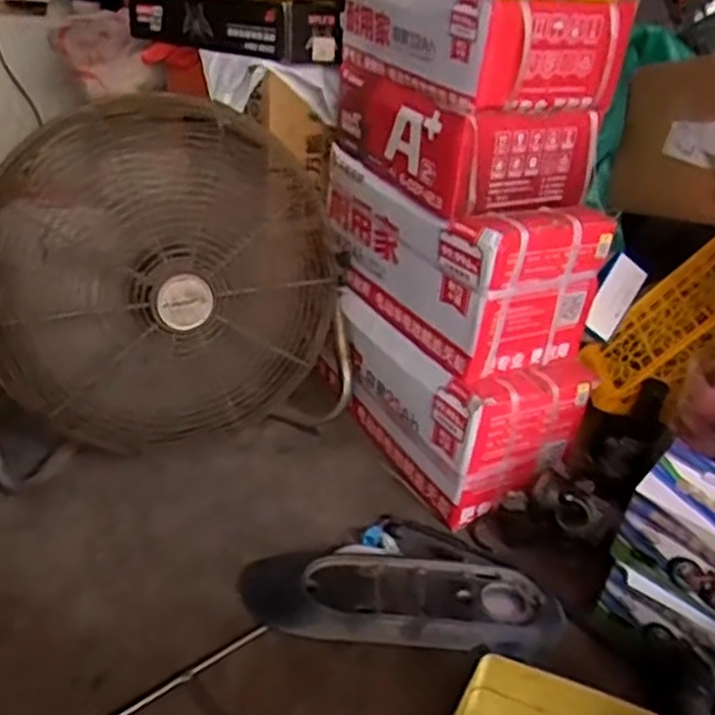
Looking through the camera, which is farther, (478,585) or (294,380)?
(294,380)

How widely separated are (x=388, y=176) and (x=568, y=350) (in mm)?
346

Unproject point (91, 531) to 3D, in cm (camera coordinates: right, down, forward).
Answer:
(-33.0, 21.6, 91.9)

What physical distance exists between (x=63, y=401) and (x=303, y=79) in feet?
1.908

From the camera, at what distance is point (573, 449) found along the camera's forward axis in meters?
1.025

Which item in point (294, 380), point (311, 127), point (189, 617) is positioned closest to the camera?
point (189, 617)

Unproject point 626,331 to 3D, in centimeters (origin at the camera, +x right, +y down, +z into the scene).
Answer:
(39.6, -3.8, 108.8)

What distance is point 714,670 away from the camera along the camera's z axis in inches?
32.12

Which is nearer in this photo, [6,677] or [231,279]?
[6,677]

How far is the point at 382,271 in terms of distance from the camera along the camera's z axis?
1.077m

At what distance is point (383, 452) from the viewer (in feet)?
3.734

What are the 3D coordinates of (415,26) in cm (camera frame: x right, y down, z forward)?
(7.0, -39.6, 88.6)

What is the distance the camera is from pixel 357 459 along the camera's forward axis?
1109mm

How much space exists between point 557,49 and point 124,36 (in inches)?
39.33

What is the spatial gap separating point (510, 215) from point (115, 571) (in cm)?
63.1

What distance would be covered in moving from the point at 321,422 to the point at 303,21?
1.939ft

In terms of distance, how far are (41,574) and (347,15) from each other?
0.828 m

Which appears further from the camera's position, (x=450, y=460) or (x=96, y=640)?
(x=450, y=460)

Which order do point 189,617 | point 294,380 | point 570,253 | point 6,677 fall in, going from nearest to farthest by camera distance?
1. point 6,677
2. point 189,617
3. point 570,253
4. point 294,380

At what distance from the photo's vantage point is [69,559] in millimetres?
878

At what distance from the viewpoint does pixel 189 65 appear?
127.5cm

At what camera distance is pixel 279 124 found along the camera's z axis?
43.99 inches

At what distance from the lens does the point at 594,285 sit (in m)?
0.981
